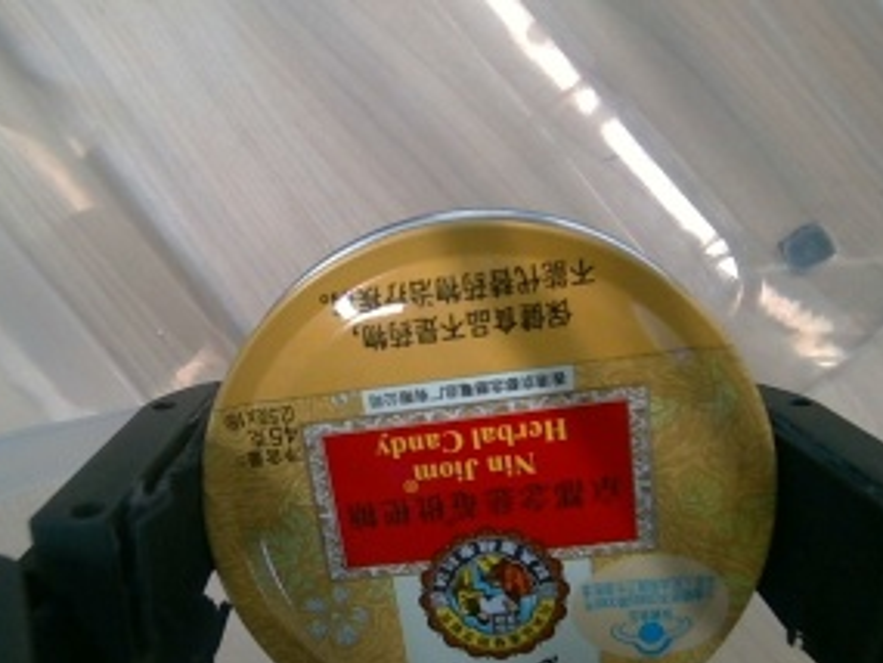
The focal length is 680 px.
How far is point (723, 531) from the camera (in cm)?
7.0
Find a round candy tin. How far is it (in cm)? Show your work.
Position in the image: (491, 456)
Edges: (206, 475), (773, 475)
Apparent size = 773 - 206 = 567 px
True size ≈ 6.0 cm
Depth = focal length · true size / apparent size = 680 · 6.0 / 567 = 7.2 cm
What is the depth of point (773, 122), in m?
0.162
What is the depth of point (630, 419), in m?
0.067
